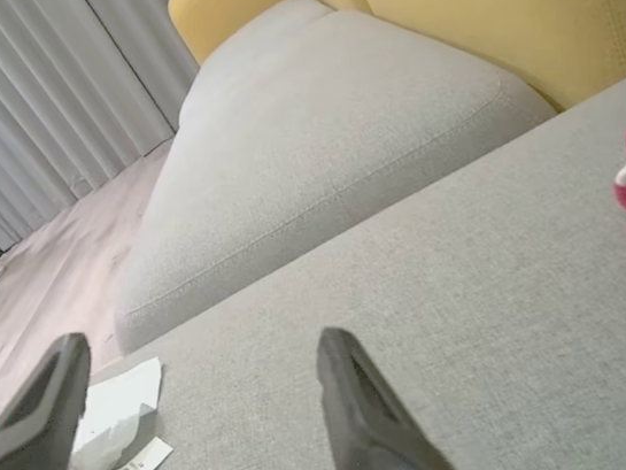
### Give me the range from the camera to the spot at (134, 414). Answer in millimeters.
333 mm from the camera.

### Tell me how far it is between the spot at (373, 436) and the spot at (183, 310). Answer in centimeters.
roughly 59.8 cm

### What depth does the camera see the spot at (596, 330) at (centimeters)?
25.0 cm or so.

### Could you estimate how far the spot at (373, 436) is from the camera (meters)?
Its depth is about 0.082 m.

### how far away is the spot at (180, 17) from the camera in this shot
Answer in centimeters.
Roughly 281.9 cm from the viewpoint.

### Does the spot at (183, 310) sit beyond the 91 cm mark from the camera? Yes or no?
no

